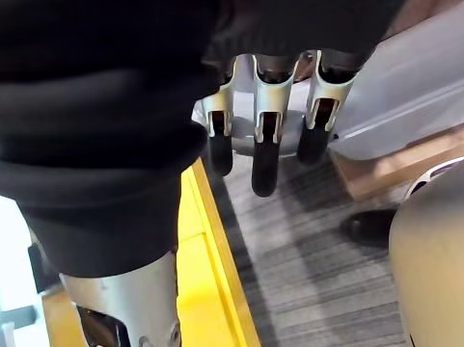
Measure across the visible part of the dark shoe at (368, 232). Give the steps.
Physical size: about 6.3 cm
Edge pixels: (368, 211), (368, 245)
Size in the image = 245 - 211 = 34 px
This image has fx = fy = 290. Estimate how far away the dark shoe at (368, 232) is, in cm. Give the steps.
Distance from the camera = focal length * physical size / size in the image = 290 * 6.3 / 34 = 53.7 cm
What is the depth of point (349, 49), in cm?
7.7
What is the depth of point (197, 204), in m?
0.49
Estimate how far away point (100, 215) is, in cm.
5.4
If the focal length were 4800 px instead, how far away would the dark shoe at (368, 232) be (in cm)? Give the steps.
Distance from the camera = focal length * physical size / size in the image = 4800 * 6.3 / 34 = 889.4 cm
